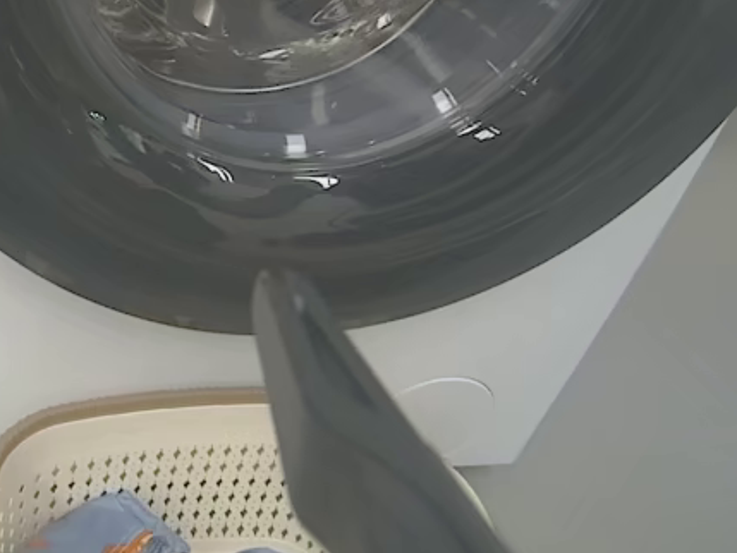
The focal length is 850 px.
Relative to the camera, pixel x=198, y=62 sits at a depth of 48.0 centimetres.
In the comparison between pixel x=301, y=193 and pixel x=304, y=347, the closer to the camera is pixel x=304, y=347.
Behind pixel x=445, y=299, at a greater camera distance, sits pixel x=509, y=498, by 24.0 centimetres.
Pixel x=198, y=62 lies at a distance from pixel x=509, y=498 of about 48.2 centimetres.
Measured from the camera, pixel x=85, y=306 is 51.4 centimetres away.
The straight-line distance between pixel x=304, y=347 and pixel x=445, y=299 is 45.9 centimetres.
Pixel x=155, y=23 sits 45.4 centimetres from the camera.
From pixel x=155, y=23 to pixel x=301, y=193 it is 12.9 centimetres.
